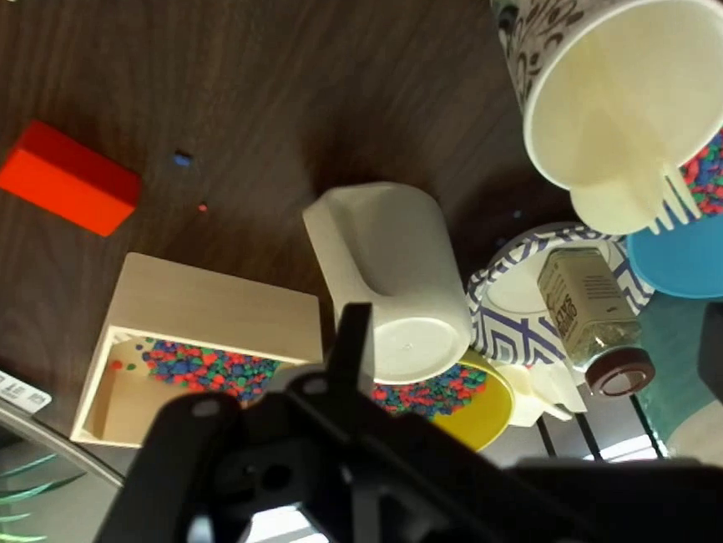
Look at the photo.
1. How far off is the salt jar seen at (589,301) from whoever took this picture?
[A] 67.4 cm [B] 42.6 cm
B
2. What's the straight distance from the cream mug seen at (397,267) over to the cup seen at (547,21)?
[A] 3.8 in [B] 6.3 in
B
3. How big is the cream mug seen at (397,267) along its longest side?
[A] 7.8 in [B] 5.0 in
B
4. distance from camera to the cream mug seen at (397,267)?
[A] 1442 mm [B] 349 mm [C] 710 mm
B
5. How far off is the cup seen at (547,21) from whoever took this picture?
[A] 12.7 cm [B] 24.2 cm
B
